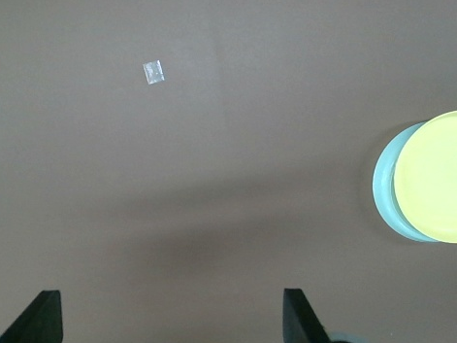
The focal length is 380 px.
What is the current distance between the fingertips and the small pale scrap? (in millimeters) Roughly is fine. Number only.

413

